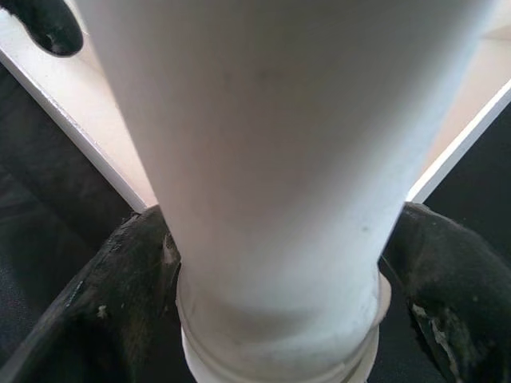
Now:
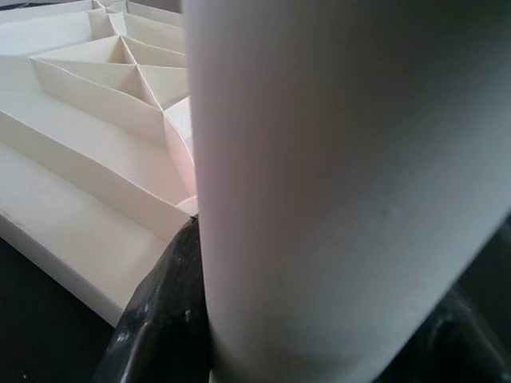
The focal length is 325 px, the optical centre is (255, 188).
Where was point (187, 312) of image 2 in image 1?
on the gripper
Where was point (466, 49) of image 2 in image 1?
out of view
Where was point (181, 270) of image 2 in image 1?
on the gripper
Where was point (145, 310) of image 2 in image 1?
on the gripper
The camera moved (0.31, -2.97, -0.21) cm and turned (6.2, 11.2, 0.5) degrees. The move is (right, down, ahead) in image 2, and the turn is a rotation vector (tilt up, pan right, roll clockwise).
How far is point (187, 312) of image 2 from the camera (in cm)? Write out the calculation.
Match in image 1: it moves with the camera, so can't triangulate
Depth by eye ≈ 5.8 cm
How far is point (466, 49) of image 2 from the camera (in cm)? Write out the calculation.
Match in image 1: out of view, so can't triangulate
Depth by eye ≈ 3.9 cm
